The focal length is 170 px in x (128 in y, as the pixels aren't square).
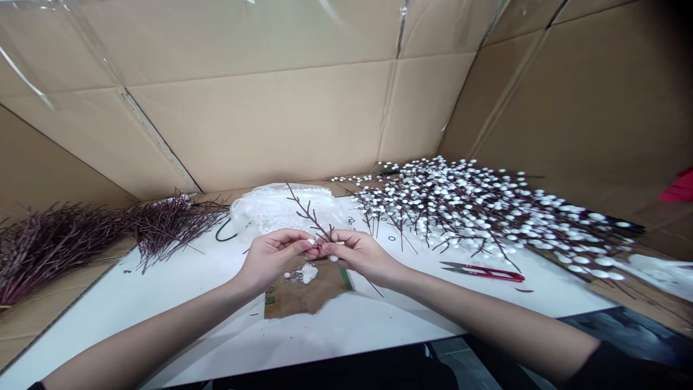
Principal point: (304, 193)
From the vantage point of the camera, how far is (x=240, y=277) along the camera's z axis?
0.210 meters

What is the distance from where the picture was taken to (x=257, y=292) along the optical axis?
20.6 cm

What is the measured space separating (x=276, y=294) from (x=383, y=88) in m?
0.724

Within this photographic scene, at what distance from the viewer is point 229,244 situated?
15.73 inches

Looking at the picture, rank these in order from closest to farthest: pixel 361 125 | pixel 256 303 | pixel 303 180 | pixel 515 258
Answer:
pixel 256 303, pixel 515 258, pixel 361 125, pixel 303 180

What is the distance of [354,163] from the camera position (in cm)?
65.1

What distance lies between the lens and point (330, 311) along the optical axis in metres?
0.250

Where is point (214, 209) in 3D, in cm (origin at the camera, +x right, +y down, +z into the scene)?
(-28.4, 6.5, 53.2)

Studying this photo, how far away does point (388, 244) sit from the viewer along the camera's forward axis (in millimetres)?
357

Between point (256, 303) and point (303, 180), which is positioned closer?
point (256, 303)

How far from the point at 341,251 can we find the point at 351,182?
1.448 ft

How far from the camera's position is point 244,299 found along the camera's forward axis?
0.670 feet

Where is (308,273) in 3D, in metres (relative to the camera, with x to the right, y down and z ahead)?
(0.006, 0.188, 0.300)

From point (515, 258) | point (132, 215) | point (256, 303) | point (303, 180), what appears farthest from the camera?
point (303, 180)

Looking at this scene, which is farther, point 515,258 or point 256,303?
point 515,258

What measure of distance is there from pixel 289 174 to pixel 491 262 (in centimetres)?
59.6

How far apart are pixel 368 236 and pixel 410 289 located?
0.090 meters

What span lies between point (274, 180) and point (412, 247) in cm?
52.8

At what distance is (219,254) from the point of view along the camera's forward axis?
373 mm

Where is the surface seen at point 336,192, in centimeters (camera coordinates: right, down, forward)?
(10.5, -0.4, 57.1)

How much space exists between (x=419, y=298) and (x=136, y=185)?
2.731 feet

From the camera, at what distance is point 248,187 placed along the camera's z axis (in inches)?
26.15

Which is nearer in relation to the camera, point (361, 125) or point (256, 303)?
point (256, 303)
